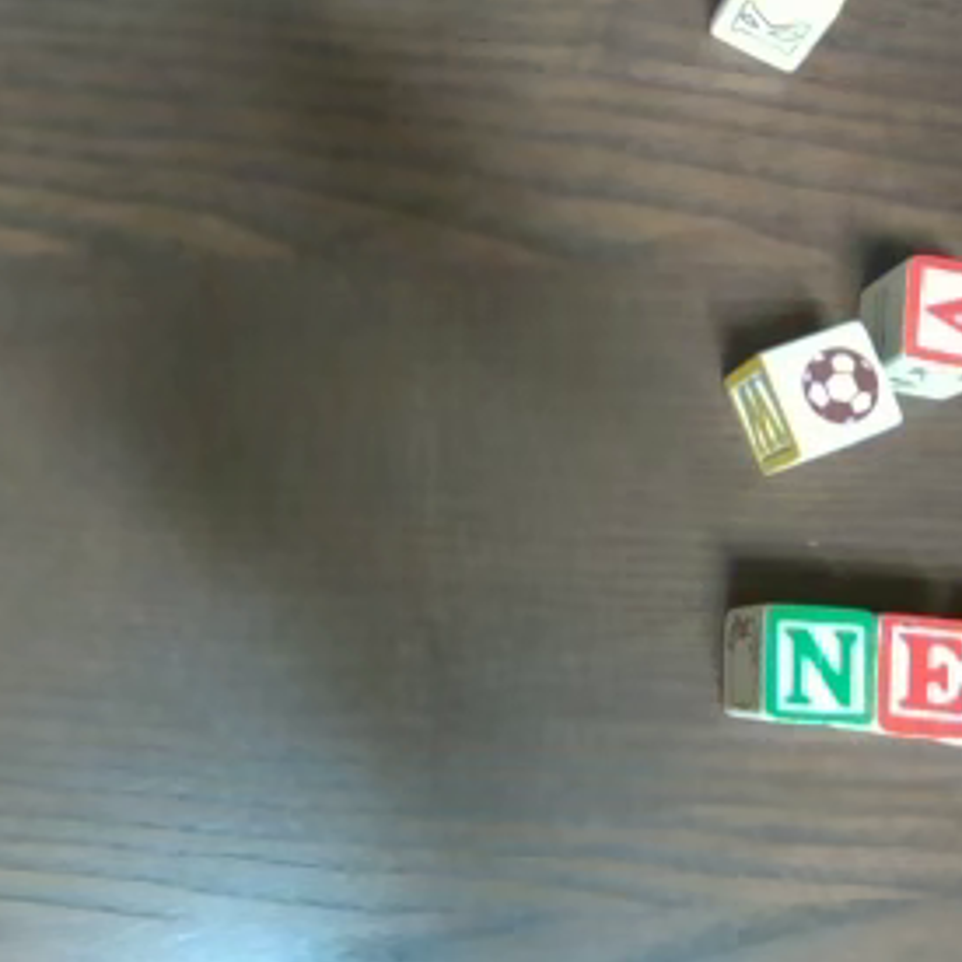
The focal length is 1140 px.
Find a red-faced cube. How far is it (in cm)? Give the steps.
Pixel: (942, 302)
Opposite edges: (937, 257), (937, 397)
Size in pixels = 397 - 257 = 140 px
Physical size ~ 3.9 cm
Distance = focal length * physical size / size in pixels = 1140 * 3.9 / 140 = 31.8 cm
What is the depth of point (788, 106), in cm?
34.6
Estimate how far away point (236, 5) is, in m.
0.339
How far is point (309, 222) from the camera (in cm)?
32.9
